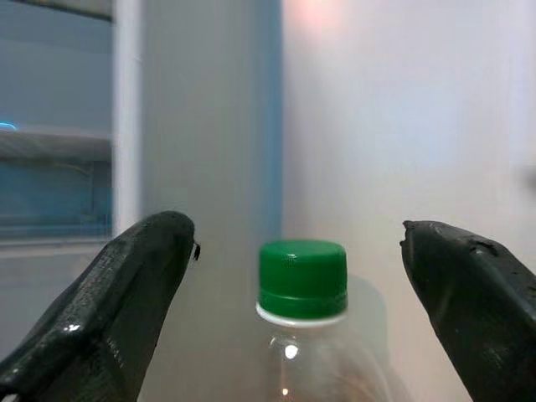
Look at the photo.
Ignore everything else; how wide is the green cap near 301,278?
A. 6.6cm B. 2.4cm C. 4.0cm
B.

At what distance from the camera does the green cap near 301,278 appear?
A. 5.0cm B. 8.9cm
B.

